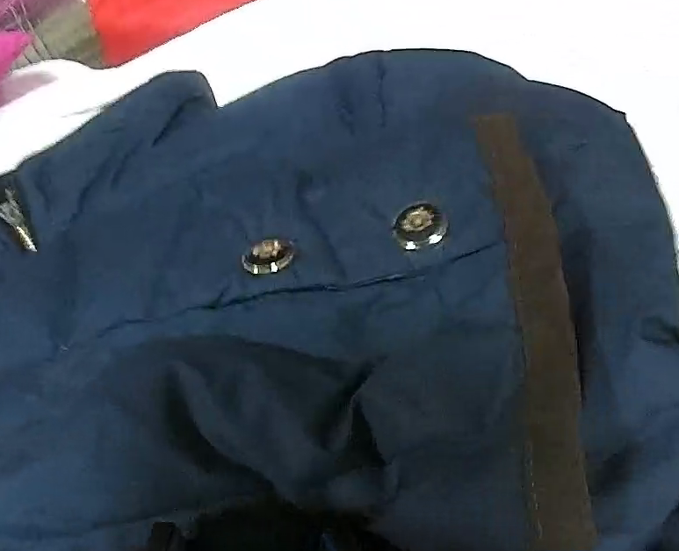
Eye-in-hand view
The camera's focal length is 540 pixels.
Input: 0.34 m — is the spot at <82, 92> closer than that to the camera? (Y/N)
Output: N
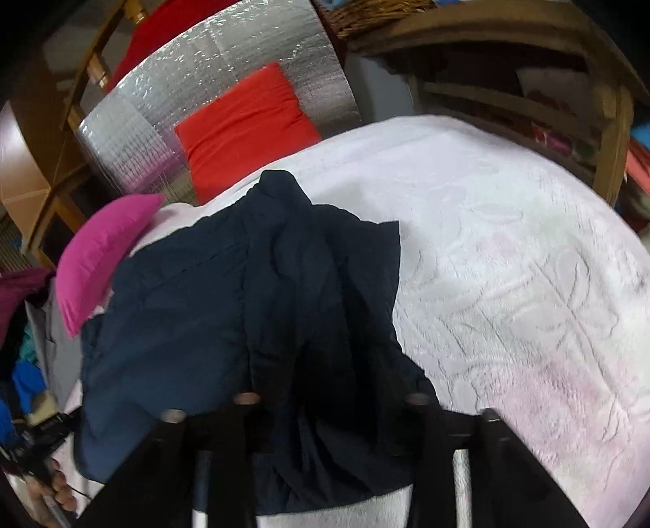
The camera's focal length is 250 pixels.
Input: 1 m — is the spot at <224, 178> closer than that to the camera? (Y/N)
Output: Y
